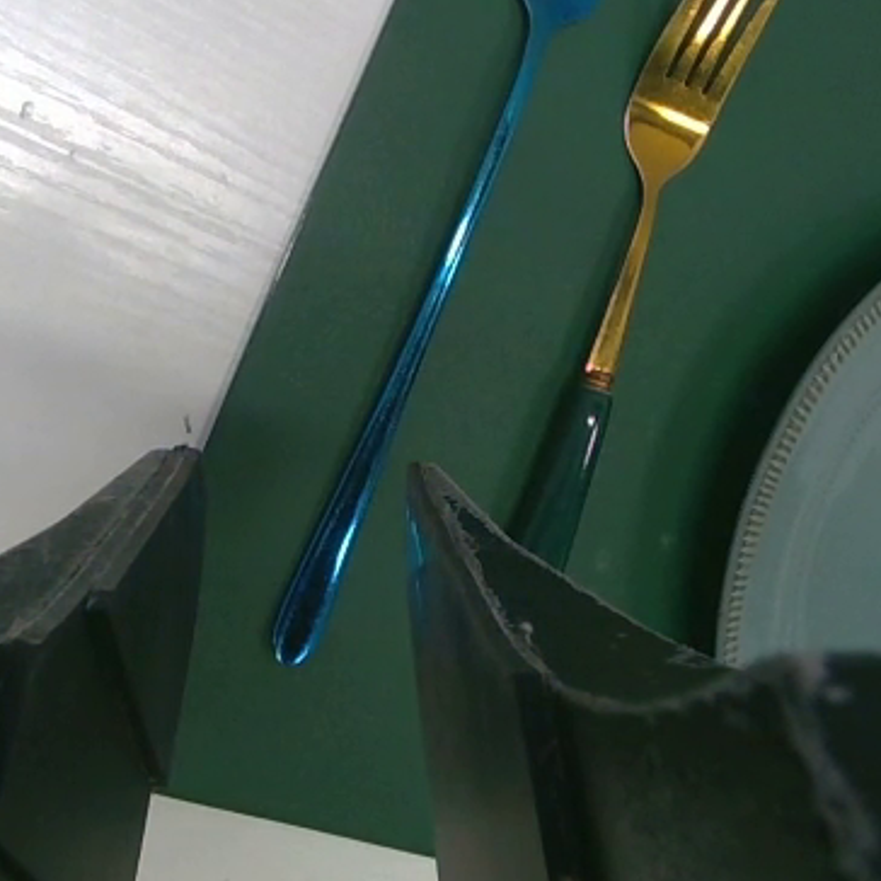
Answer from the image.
Aligning the TCP with the gold fork at [628, 267] requires a shift to the right.
Aligning the TCP with the blue fork at [465, 228] requires a shift to the right.
The along-axis distance from the fingertips to the blue fork at [465, 228] works out to 3.1 in.
